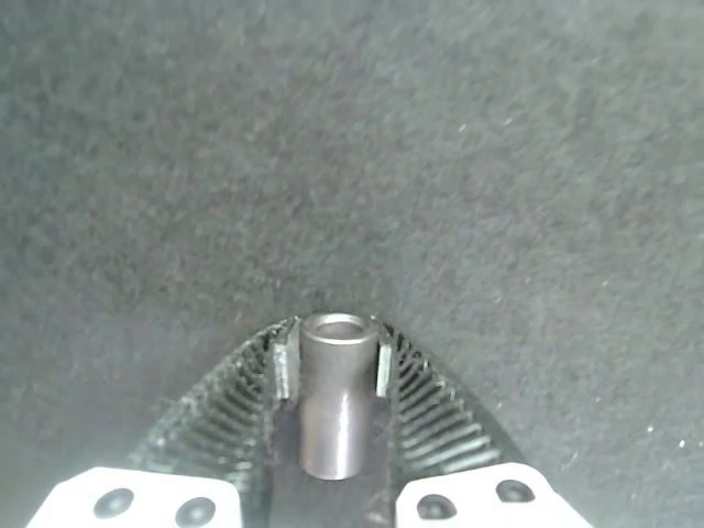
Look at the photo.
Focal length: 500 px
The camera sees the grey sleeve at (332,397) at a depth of 114 millimeters.
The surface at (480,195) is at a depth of 118 millimeters.
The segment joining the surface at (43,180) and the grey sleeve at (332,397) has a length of 84 millimeters.
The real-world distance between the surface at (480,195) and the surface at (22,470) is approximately 150 millimeters.
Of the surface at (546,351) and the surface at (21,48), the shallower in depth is the surface at (21,48).
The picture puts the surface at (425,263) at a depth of 124 millimeters.
